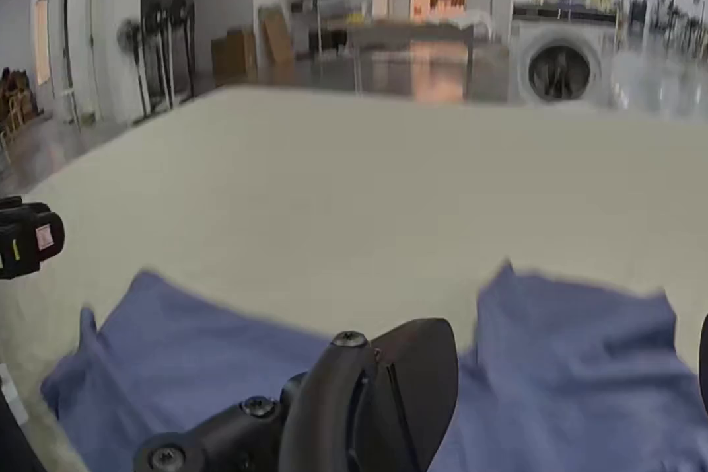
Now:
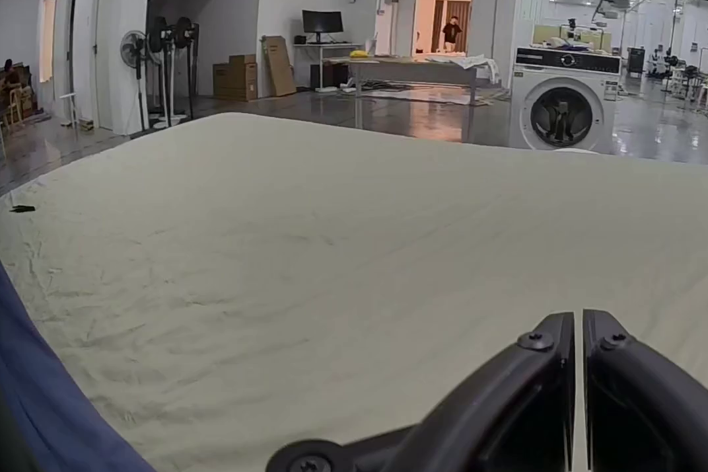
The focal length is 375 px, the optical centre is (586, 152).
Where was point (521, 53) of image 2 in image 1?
[518, 10]
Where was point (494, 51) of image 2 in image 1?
[493, 6]
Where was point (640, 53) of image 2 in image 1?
[642, 5]
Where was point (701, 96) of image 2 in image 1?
[703, 49]
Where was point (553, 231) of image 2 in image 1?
[542, 187]
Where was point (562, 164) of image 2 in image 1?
[555, 120]
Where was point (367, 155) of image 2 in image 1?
[366, 119]
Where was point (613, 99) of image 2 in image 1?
[612, 53]
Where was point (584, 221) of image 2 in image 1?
[573, 177]
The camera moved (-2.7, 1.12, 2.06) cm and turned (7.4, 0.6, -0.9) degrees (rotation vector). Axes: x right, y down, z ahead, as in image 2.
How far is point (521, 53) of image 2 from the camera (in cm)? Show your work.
Same point in image 1: (518, 10)
Lens distortion: too large to triangulate
Depth by eye ≈ 197.9 cm
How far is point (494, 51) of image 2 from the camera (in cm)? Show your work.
Same point in image 1: (493, 6)
Lens distortion: too large to triangulate
Depth by eye ≈ 658.7 cm
